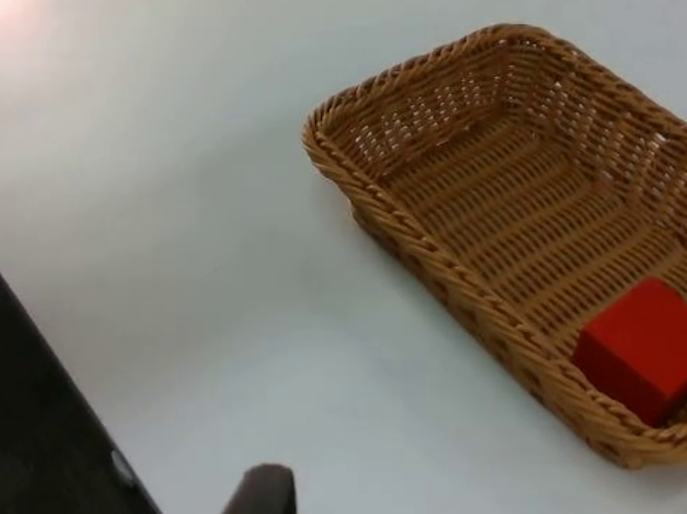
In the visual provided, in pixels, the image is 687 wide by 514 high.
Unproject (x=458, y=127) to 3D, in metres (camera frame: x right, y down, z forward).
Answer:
(0.076, -0.086, 0.583)

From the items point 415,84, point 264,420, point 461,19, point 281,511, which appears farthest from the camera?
point 461,19

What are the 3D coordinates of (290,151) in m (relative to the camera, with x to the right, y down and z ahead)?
(-0.037, -0.072, 0.599)

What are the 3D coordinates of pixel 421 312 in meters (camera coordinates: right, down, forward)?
(0.044, 0.032, 0.496)

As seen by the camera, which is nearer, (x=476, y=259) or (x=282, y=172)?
(x=476, y=259)

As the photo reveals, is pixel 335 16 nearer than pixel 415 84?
No

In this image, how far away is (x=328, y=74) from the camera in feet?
2.17

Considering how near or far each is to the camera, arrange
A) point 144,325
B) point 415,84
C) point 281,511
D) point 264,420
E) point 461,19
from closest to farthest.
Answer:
point 281,511 < point 264,420 < point 144,325 < point 415,84 < point 461,19

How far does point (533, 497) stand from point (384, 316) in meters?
0.13

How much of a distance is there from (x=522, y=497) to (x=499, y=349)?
7.6cm

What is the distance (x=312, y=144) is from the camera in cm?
50.3

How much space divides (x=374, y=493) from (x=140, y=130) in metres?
0.33

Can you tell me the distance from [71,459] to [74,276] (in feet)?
2.85

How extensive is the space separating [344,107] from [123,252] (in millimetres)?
162

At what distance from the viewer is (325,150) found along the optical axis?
500mm

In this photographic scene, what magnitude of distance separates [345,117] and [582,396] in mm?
231

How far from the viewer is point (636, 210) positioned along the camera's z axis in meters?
0.53

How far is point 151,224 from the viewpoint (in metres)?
0.55

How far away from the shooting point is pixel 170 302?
50.6 centimetres

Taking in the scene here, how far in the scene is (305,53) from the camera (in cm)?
68.1

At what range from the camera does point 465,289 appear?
427mm

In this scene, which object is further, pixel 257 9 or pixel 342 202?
pixel 257 9

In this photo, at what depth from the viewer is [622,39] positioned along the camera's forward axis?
0.68 metres
